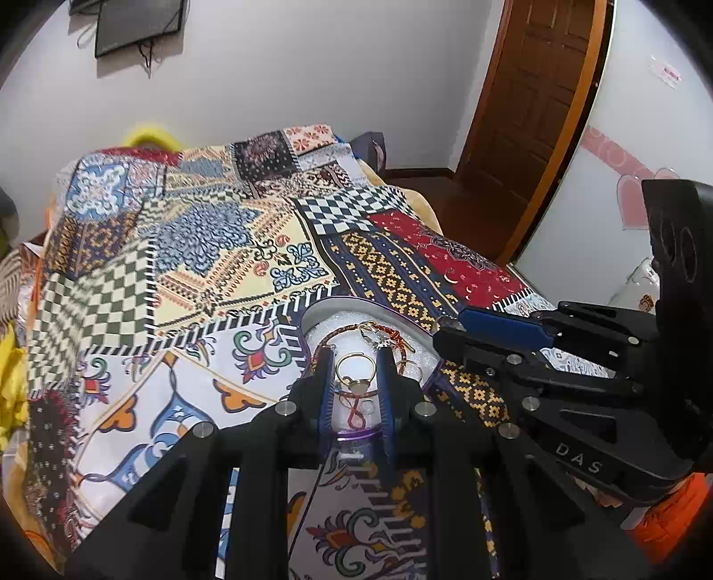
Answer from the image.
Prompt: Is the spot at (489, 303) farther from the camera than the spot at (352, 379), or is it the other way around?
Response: the spot at (489, 303)

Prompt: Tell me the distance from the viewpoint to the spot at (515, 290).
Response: approx. 28.0 cm

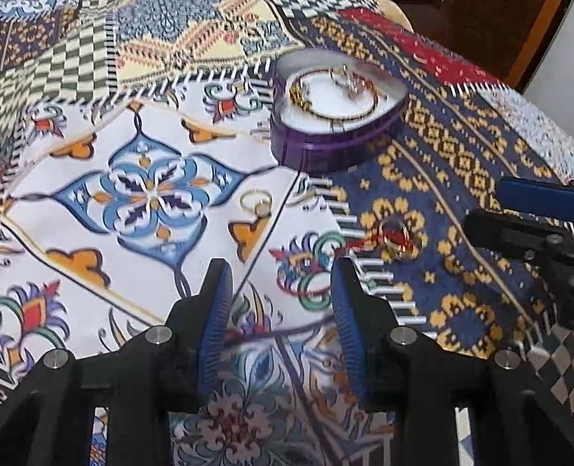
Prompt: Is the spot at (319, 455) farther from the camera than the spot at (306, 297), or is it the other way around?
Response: the spot at (306, 297)

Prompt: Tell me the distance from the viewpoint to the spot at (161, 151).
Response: approx. 21.8 cm

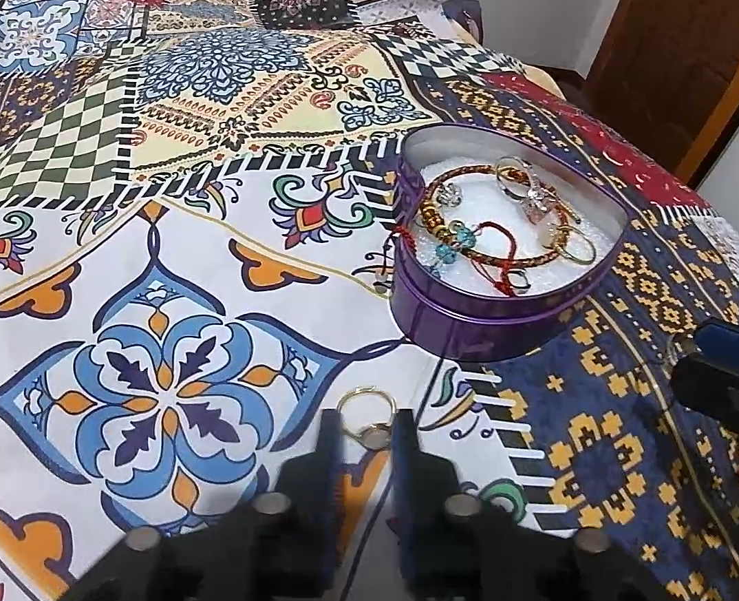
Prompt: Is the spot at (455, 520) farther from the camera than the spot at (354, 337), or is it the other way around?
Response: the spot at (354, 337)

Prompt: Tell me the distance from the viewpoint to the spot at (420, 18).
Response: approx. 54.4 cm

